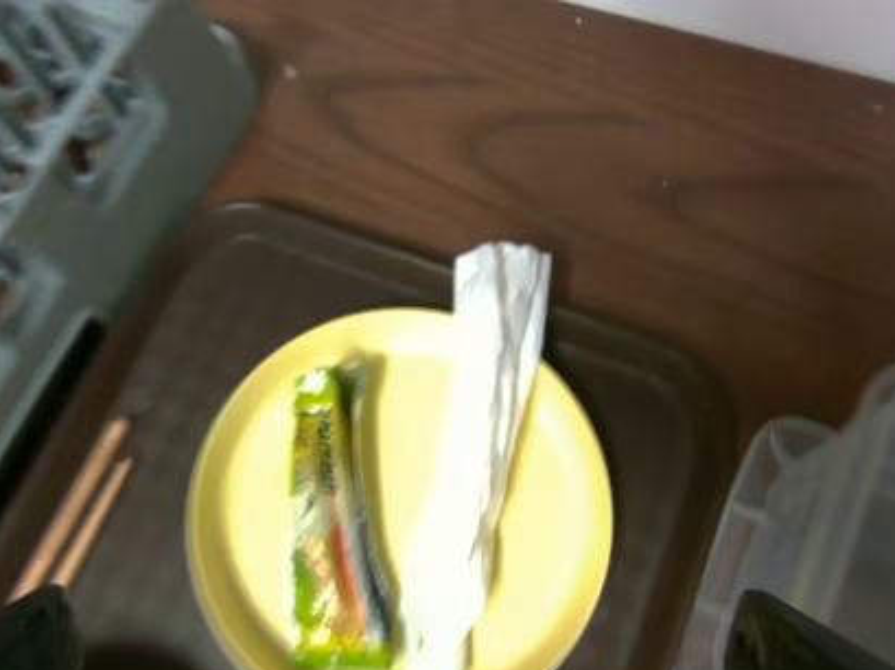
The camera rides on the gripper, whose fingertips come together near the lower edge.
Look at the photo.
Prompt: How far the fingers are from the yellow plate at 401,515? Reply in plain English.
Response: Around 0.233 m, I'd say.

